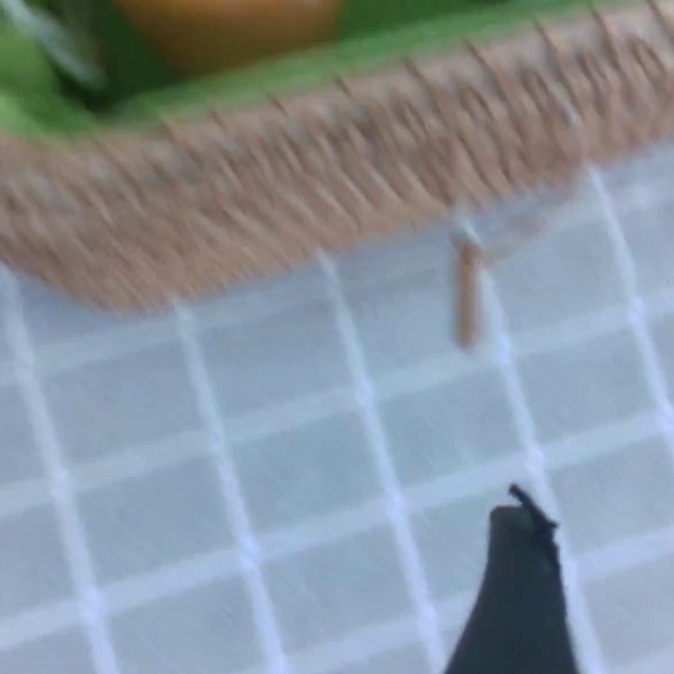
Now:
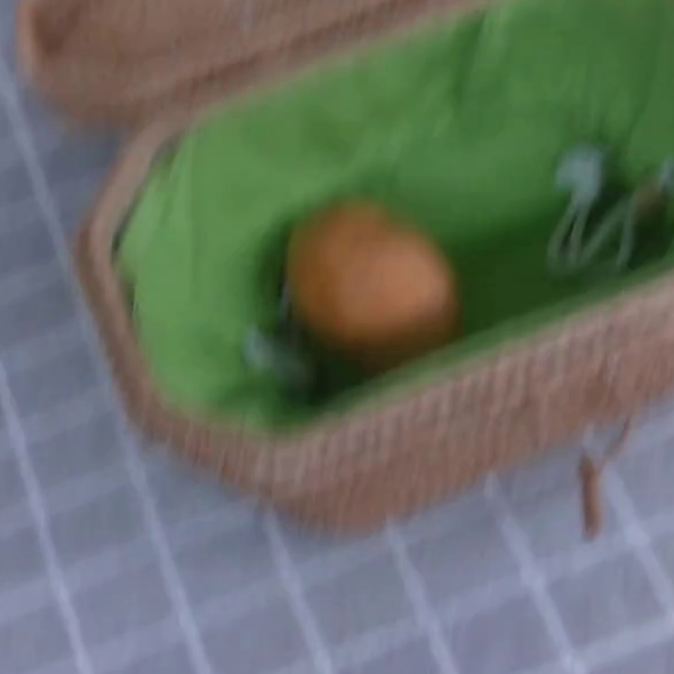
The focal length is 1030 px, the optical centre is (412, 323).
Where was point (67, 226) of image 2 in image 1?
out of view
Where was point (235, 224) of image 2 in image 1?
out of view
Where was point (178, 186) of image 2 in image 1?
out of view
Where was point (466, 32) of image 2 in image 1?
out of view
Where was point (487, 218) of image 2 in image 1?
out of view
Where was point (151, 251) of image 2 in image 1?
out of view
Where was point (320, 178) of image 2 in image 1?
out of view
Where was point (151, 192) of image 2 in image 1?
out of view
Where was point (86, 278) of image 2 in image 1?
out of view
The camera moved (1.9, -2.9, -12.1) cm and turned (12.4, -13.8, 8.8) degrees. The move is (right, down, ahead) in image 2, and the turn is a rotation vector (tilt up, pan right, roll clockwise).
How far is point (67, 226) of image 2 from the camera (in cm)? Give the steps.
Match in image 1: out of view, so can't triangulate
Estimated depth ≈ 50.8 cm
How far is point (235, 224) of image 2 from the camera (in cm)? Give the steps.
Match in image 1: out of view, so can't triangulate
Estimated depth ≈ 42.8 cm
